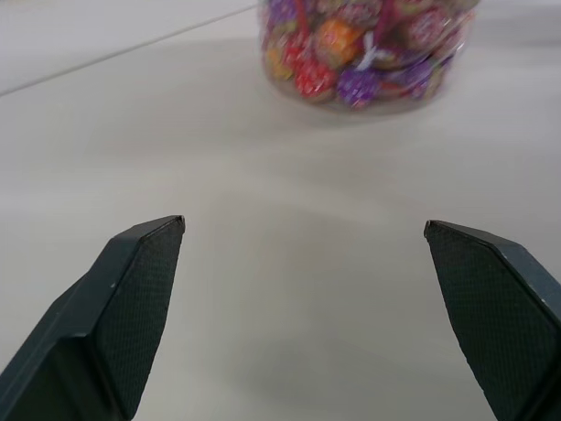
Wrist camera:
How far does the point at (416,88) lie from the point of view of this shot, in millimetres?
206 mm
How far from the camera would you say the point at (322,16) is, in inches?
7.2 in
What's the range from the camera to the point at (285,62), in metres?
0.212 m
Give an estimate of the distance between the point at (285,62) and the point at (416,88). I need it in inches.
3.0 in
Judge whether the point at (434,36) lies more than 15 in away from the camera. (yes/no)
no
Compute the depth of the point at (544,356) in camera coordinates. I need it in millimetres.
59 mm
